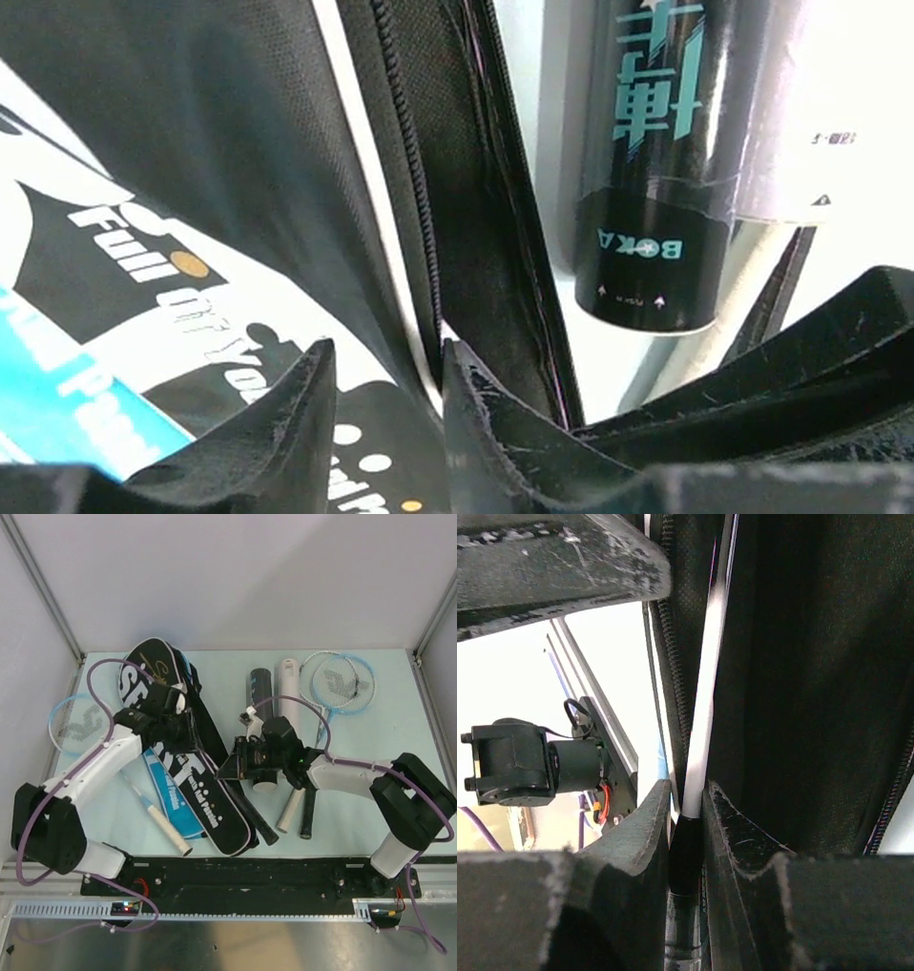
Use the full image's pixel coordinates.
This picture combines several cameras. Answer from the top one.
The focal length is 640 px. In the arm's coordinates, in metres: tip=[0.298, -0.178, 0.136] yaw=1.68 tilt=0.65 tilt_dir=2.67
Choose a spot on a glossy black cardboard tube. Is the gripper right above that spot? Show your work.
Glossy black cardboard tube: at (662, 126)
Where the gripper would land: (306, 259)
Offset right in the picture ≈ 0.147 m
Offset up in the picture ≈ 0.036 m
Picture right, in the arm's axes = (cos(yaw), sin(yaw)) = (cos(1.68), sin(1.68)) = (-0.109, 0.994)
Picture up, in the arm's axes = (-sin(yaw), cos(yaw)) = (-0.994, -0.109)
Move = offset right × picture right + offset up × picture up = 0.147 × (-0.109, 0.994) + 0.036 × (-0.994, -0.109) = (-0.052, 0.142) m
New position = tip + move = (0.298, -0.178) + (-0.052, 0.142) = (0.246, -0.036) m
Length of the move = √((-0.052)² + 0.142²) = 0.151 m
Lined up (within 0.02 m)? 0.151 ≥ 0.02, so no
